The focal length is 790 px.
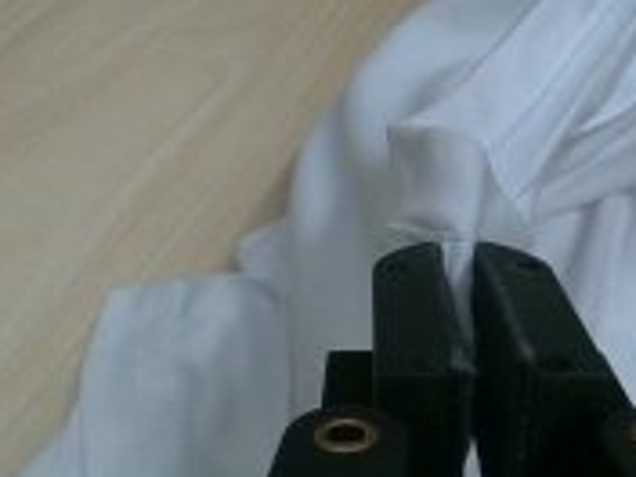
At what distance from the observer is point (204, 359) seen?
20.0 centimetres

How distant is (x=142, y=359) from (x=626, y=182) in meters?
0.142

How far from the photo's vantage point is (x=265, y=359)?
7.93 inches

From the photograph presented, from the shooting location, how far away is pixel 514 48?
15.3cm

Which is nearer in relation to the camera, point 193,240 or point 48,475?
point 48,475

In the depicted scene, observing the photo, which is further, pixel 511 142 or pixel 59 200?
pixel 59 200

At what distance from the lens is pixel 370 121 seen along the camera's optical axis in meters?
0.192

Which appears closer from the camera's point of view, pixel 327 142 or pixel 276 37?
pixel 327 142

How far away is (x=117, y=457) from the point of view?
186 millimetres

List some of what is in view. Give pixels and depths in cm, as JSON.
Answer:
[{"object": "cloth", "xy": [525, 131], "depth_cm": 14.8}]

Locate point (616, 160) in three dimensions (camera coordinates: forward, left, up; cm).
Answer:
(21.6, -8.4, 2.2)

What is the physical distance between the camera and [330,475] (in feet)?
0.216

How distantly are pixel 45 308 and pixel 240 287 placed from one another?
4.9 centimetres

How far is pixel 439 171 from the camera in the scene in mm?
122

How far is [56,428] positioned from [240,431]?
43mm

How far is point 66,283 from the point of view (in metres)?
0.208

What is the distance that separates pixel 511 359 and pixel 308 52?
0.192 m

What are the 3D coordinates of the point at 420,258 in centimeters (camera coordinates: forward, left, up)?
(10.7, -1.4, -0.3)
